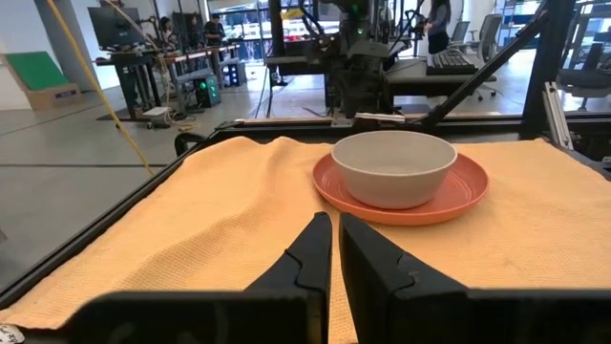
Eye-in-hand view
camera depth of point (58, 304) - 0.30 m
farther from lens, point (138, 77) or point (64, 230) - point (138, 77)
point (2, 134) depth estimate - 4.39 m
